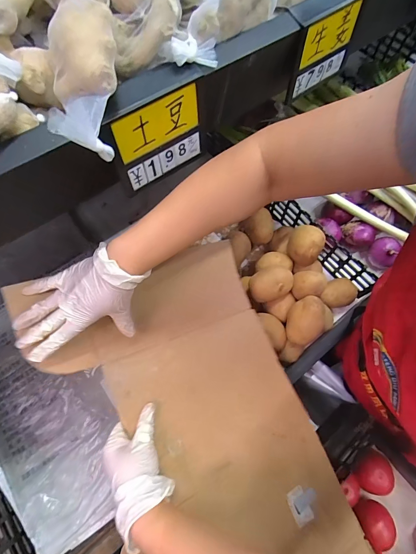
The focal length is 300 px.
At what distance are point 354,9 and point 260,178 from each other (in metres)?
0.263

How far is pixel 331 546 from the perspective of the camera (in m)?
0.425

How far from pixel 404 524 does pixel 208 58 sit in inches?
31.13

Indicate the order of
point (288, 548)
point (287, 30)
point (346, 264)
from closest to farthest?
point (287, 30), point (288, 548), point (346, 264)

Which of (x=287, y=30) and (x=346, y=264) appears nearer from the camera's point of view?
(x=287, y=30)

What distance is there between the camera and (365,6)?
14.98 inches

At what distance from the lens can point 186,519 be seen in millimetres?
318

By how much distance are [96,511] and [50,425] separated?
178 millimetres

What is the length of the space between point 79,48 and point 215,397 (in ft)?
1.468

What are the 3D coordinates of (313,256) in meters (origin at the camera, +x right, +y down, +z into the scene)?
(0.221, -0.042, 0.621)

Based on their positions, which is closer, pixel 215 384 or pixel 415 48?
pixel 215 384

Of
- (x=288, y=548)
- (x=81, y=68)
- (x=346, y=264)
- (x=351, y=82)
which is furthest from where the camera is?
(x=351, y=82)

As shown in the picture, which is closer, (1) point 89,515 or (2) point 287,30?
(2) point 287,30

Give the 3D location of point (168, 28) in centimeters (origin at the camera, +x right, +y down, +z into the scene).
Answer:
(-3.6, -22.6, 27.1)

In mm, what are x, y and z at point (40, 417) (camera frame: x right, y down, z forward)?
(-331, 279, 606)

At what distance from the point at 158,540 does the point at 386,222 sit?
732 mm

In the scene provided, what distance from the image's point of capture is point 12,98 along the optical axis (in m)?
0.242

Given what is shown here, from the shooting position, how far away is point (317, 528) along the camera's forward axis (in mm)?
430

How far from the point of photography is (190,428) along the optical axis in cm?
43.0

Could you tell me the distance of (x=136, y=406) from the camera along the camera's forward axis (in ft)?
1.379

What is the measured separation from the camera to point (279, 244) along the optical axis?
694 mm

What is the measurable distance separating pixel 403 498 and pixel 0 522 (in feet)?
2.302

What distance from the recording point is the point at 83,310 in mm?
378
